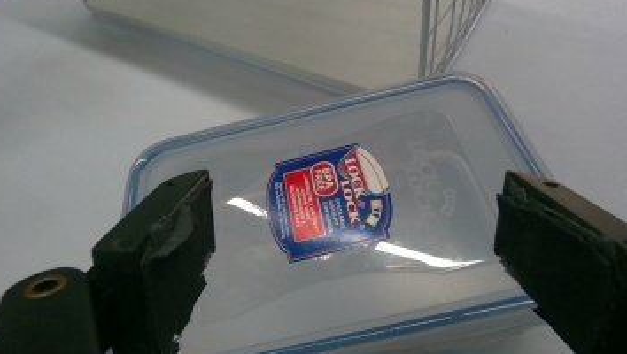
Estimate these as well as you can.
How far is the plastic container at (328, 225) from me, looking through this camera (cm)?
The camera is 16.5 centimetres from the plastic container at (328, 225).
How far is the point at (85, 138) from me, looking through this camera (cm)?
The camera is 32.7 centimetres from the point at (85, 138).
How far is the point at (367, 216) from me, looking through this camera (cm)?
The camera is 16.4 centimetres from the point at (367, 216).
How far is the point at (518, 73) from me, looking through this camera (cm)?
The camera is 28.1 centimetres from the point at (518, 73).
